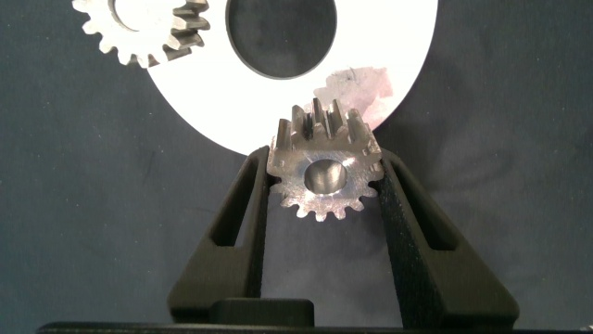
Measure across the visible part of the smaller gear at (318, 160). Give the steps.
Actual span ≈ 3.9 cm
Opposite edges: (267, 167), (380, 152)
Span in pixels = √((380 − 267)² + (167 − 152)²) = 114 px
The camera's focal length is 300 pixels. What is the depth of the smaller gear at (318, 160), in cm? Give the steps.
Distance = focal length × actual span / span in pixels = 300 × 3.9 / 114 = 10.3 cm
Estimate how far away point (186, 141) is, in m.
0.169
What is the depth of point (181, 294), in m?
0.066
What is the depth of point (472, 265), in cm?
7.2
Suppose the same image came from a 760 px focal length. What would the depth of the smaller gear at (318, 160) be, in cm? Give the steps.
Distance = focal length × actual span / span in pixels = 760 × 3.9 / 114 = 26.0 cm
